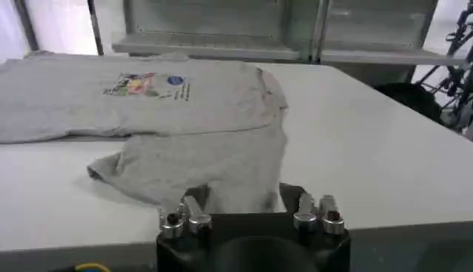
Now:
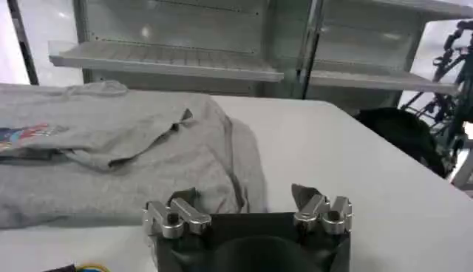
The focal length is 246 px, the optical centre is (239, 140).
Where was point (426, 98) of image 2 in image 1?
[440, 74]
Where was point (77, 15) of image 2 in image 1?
[125, 12]
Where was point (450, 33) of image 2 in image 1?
[464, 9]
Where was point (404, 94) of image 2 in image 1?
[418, 69]
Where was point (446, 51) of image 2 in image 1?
[459, 27]
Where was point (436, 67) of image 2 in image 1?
[449, 43]
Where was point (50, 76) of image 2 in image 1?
hidden
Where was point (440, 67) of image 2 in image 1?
[453, 43]
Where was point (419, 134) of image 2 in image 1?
[425, 103]
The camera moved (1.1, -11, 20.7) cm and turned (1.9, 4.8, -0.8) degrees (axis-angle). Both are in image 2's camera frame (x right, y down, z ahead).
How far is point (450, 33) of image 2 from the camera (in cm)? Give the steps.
Match in image 1: (464, 9)
Lens distortion: small
Corrected for the turn = (464, 9) rotated by (-1.9, -4.8, 0.8) degrees = (427, 30)
Disparity in x = 427 − 450 = -23 px
Pixels from centre = 427 − 239 = 188 px
Depth = (focal length × move right − pixels from centre × move ahead) / disparity = (246 × 1.1 − 188 × 20.7) / (-23) = (270.6 − 3891.6) / (-23) = -3621 / (-23) = 157.4 cm
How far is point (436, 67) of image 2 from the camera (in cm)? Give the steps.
Match in image 1: (449, 43)
Lens distortion: small
Corrected for the turn = (449, 43) rotated by (-1.9, -4.8, 0.8) degrees = (415, 61)
Disparity in x = 415 − 436 = -21 px
Pixels from centre = 415 − 239 = 176 px
Depth = (focal length × move right − pixels from centre × move ahead) / disparity = (246 × 1.1 − 176 × 20.7) / (-21) = (270.6 − 3643.2) / (-21) = -3372.6 / (-21) = 160.6 cm
